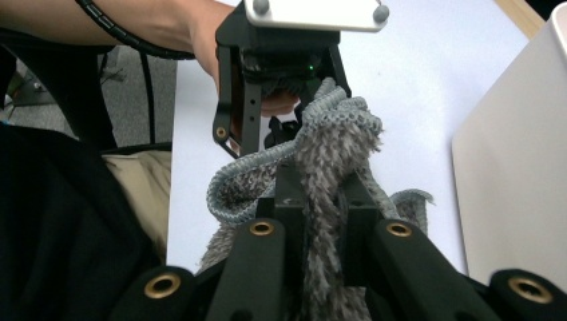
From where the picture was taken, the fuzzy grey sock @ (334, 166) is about 9 cm away.
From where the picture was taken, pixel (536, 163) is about 19 cm away.
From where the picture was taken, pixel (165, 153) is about 43 cm away.
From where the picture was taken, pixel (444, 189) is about 29 cm away.
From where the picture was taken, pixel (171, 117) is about 117 cm away.
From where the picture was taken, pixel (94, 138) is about 52 cm away.
